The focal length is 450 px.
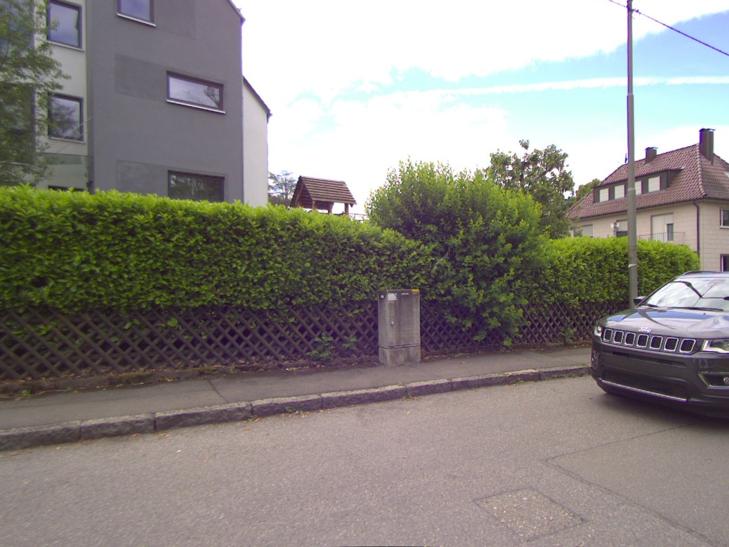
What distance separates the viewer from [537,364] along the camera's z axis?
267 inches

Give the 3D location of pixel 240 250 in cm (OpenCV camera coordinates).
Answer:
(-174, -31, 645)

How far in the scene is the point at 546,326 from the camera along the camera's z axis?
8.98m

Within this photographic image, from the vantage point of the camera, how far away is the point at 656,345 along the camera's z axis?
461 centimetres

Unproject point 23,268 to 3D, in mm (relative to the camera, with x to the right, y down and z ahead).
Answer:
(-3885, -58, 5344)

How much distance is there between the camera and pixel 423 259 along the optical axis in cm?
765

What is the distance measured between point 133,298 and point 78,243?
2.84ft

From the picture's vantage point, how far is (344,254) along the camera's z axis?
7168 mm

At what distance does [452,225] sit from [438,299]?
1362 mm

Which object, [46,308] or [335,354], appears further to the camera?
[335,354]

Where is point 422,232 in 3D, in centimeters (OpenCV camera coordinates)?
(102, -68, 779)

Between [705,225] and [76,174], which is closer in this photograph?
[76,174]

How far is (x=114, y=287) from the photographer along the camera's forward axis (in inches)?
226

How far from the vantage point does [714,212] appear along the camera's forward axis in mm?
27263

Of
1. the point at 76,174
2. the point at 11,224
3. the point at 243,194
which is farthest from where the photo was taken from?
the point at 243,194

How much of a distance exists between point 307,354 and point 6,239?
3848 mm

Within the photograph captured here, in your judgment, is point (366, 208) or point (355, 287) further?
point (366, 208)

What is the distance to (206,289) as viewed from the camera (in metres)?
6.22

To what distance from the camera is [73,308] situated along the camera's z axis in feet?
18.3

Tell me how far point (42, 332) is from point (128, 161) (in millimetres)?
9060

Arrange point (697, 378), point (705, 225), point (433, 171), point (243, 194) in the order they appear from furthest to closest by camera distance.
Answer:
point (705, 225), point (243, 194), point (433, 171), point (697, 378)

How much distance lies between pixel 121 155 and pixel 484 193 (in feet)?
34.2

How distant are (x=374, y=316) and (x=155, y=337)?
10.5 feet
